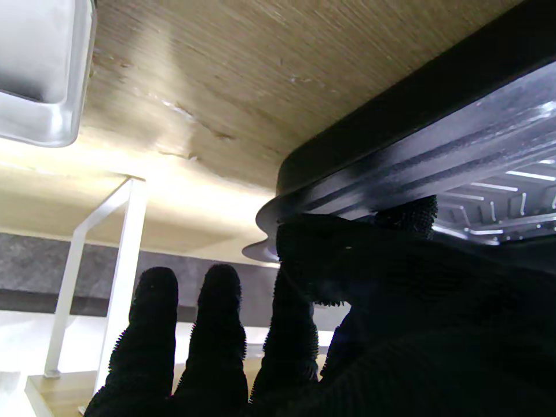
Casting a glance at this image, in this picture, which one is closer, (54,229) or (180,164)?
(180,164)

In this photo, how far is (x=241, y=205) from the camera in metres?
0.284

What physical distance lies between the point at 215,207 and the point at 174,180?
0.060 m

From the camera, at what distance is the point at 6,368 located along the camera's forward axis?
1.124ft

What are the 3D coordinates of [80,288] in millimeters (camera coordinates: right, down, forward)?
(-249, 101, 403)

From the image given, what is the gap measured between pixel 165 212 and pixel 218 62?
0.205 meters

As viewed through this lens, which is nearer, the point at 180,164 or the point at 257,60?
the point at 257,60

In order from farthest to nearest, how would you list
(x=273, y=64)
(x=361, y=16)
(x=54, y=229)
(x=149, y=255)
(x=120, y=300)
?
1. (x=149, y=255)
2. (x=54, y=229)
3. (x=120, y=300)
4. (x=273, y=64)
5. (x=361, y=16)

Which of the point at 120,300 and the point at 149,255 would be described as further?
the point at 149,255

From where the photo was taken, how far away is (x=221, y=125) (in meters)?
0.166

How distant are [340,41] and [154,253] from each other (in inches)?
16.94

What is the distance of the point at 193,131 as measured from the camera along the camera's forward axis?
0.566 feet

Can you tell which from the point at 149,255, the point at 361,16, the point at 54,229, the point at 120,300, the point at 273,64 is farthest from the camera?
the point at 149,255

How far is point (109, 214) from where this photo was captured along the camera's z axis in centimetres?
28.8

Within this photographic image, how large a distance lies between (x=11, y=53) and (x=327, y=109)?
0.427ft

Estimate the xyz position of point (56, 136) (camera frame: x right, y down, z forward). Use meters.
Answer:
(-0.100, -0.033, 0.145)

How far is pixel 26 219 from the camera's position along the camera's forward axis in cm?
32.7

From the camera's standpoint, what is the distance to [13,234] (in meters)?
0.386

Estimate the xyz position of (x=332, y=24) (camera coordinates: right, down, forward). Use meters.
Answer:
(0.019, -0.064, 0.109)

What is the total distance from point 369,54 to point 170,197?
19.8 cm

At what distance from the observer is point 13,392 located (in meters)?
0.338

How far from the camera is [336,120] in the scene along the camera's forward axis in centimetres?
16.0
